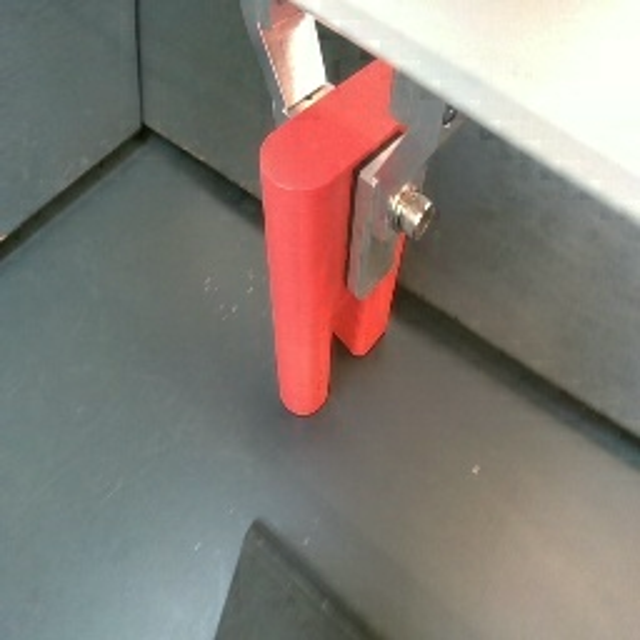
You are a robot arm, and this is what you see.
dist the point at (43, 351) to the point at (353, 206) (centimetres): 17.3
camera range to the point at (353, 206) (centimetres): 12.8
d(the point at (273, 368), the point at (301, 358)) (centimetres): 3.7
